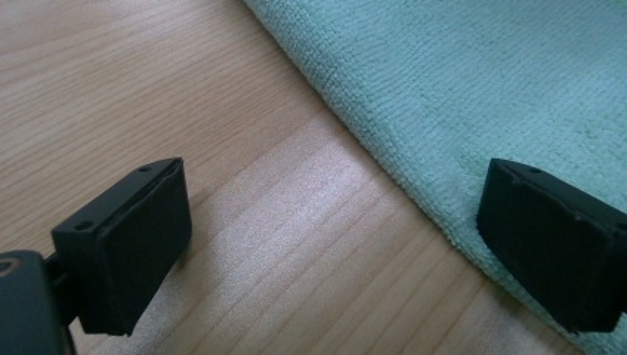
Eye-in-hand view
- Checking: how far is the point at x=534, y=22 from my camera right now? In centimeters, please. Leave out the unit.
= 12.9
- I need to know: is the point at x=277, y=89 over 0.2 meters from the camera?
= No.
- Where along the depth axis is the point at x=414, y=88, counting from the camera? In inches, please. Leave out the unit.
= 4.1
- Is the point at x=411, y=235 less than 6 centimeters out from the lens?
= No.
